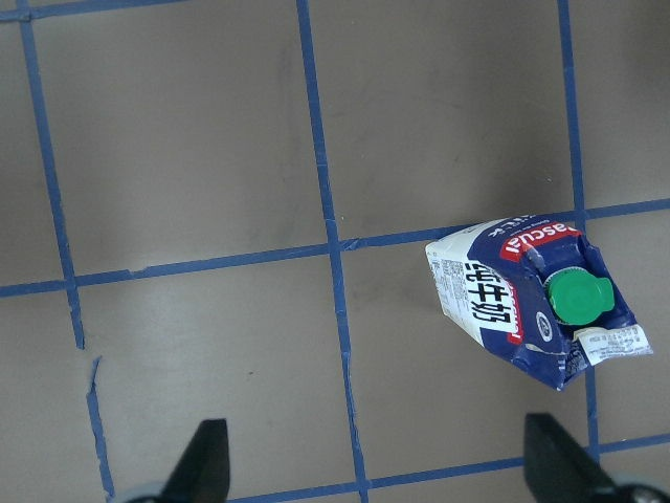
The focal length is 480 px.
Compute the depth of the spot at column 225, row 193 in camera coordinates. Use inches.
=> 17.6 inches
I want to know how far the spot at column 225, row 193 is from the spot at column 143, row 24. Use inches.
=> 6.4 inches
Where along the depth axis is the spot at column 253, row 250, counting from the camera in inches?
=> 17.9 inches
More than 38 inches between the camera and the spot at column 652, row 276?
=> nope
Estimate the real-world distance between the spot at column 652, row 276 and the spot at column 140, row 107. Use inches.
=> 20.2 inches
